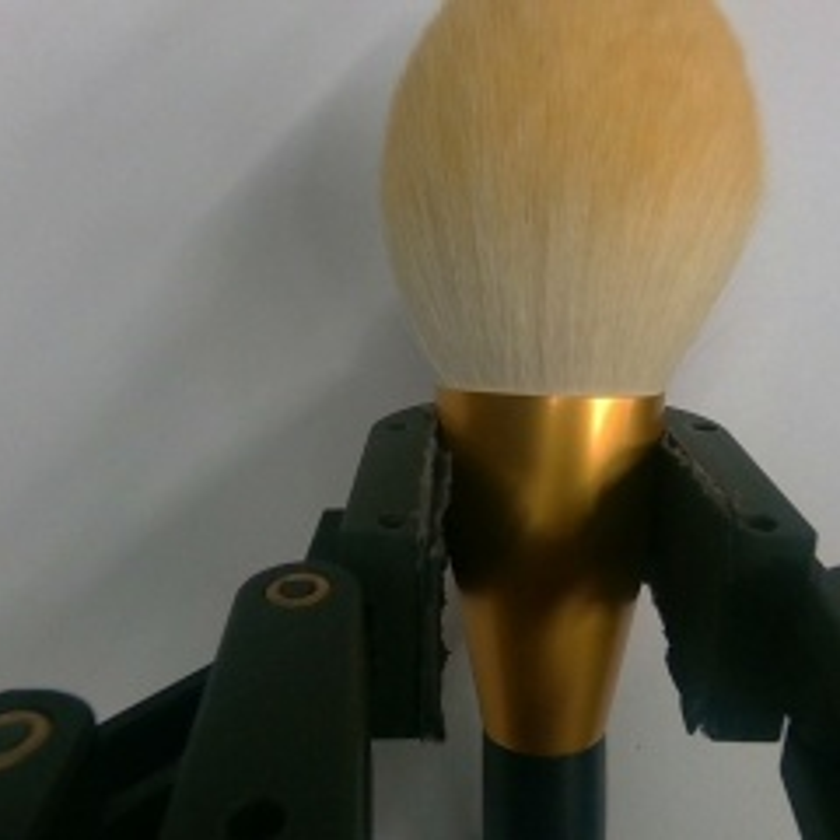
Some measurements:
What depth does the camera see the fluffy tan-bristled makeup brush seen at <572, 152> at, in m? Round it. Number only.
0.07
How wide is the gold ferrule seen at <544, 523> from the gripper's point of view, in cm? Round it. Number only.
2
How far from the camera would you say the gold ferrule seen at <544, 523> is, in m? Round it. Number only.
0.08
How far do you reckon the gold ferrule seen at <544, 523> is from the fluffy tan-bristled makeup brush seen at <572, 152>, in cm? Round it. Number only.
4
